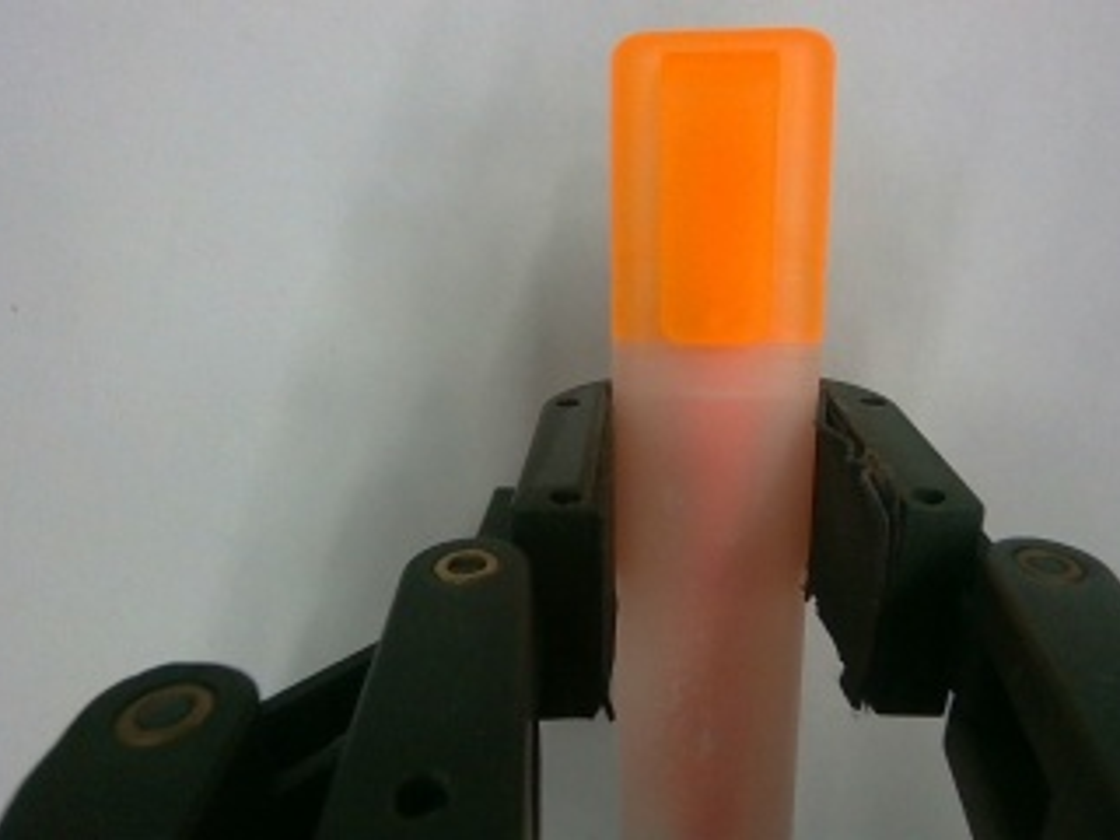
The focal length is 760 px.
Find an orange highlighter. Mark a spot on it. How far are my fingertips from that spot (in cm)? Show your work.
Where the fingertips would meet: at (704, 471), depth ≈ 11.4 cm
Orange highlighter: at (719, 127), depth ≈ 7.3 cm
Forward = object depth − fingertip depth = 7.3 − 11.4 = -4.1 cm
Right of the fingertips ≈ -0.2 cm
Down from the fingertips ≈ -3.6 cm
Straight-line distance = √(forward² + right² + down²) = √((-4.1)² + (-0.2)² + (-3.6)²) = 5.5 cm
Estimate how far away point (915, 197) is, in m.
0.146
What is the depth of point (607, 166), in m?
0.154
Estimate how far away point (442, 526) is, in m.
0.157
